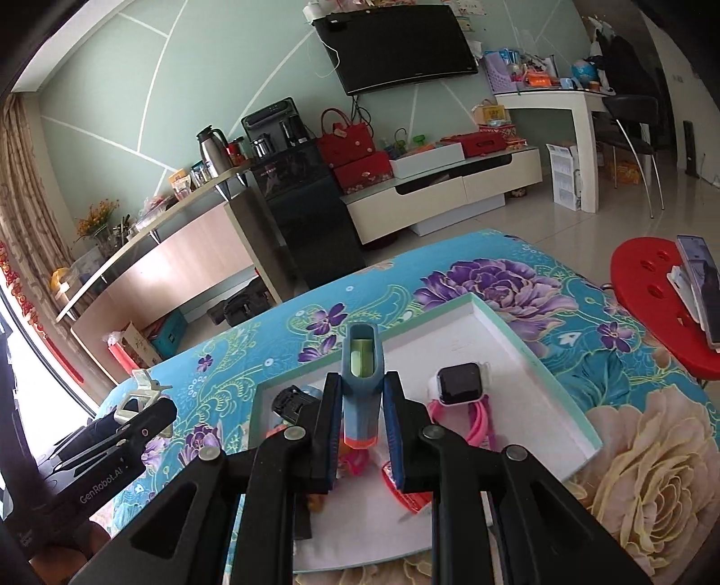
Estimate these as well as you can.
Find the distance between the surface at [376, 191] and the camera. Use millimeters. 1275
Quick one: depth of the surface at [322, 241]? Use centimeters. 131.4
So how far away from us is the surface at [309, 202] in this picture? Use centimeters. 119.6
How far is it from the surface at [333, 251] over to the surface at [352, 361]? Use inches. 50.3
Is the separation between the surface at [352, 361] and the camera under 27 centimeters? yes
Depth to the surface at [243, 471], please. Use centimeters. 6.4
